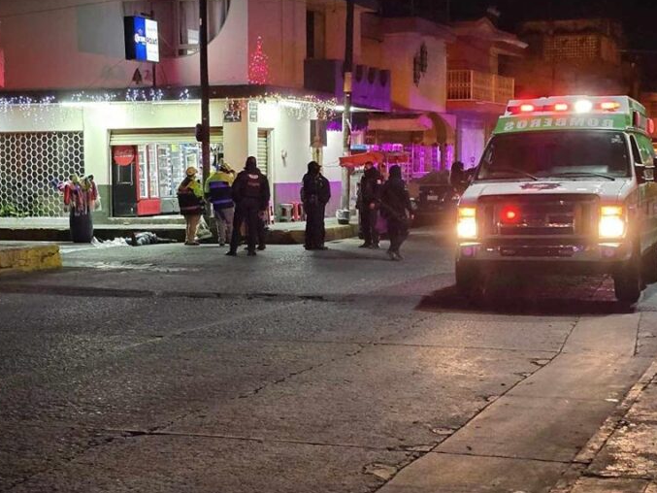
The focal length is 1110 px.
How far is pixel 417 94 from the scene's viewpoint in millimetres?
40262

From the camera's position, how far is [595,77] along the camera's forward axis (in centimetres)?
5663

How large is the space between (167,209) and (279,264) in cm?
1304

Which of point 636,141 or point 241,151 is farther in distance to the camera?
point 241,151

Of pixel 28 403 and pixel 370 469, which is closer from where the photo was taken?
pixel 370 469

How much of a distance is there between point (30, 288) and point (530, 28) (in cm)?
4500

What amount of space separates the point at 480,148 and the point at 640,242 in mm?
36864

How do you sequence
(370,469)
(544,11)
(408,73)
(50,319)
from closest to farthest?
(370,469) < (50,319) < (408,73) < (544,11)

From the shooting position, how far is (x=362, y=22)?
37.4 meters

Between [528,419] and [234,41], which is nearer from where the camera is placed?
[528,419]

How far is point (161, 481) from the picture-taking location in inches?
241

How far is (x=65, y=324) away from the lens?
1226 cm

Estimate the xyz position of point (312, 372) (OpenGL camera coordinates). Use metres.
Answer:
(-0.14, -1.06, -9.36)

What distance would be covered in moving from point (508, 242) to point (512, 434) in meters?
6.09

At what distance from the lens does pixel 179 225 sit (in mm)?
27567

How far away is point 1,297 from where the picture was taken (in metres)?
14.8

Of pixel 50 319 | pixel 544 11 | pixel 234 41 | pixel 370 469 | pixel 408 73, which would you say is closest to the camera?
pixel 370 469

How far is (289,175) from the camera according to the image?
31.3 meters

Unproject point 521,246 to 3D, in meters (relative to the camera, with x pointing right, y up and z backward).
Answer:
(2.27, 0.01, -13.08)

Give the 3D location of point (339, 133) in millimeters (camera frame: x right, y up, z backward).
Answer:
(335, 3548, -34744)

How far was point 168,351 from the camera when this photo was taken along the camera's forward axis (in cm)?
1041

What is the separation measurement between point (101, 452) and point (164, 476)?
0.71m

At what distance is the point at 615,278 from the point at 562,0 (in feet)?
157
